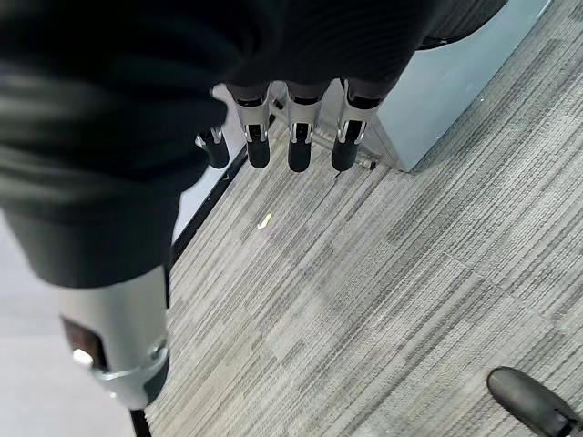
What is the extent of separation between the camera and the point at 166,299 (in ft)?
0.250

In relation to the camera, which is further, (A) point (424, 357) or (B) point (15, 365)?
(B) point (15, 365)

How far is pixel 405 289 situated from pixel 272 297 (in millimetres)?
357

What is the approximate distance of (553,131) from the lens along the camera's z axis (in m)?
0.553

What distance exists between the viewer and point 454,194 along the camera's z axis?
2.055 feet

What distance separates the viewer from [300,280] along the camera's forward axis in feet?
2.579

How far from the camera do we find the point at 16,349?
0.892 metres

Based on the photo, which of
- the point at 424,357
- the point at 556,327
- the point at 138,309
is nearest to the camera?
the point at 138,309

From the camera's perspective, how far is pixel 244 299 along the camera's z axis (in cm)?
88.1

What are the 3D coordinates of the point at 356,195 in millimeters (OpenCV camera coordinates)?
(207, -94, 755)

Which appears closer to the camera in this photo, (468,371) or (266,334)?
(468,371)

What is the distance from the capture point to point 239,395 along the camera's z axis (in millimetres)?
811

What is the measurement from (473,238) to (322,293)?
35.2 cm

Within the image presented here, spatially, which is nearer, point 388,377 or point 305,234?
point 388,377

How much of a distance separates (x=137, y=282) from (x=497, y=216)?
2.270 ft

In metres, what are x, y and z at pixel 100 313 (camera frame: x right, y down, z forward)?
(-0.038, 0.018, 0.062)

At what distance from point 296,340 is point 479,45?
741mm

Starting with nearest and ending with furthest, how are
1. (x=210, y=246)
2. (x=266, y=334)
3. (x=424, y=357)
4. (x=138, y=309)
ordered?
(x=138, y=309), (x=424, y=357), (x=266, y=334), (x=210, y=246)

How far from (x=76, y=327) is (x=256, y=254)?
837 mm

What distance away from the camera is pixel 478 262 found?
57.2 centimetres

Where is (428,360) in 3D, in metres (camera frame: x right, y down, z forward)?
(0.302, 0.261, 0.579)

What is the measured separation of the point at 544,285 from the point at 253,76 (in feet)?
2.156

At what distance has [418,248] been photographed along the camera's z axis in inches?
25.18
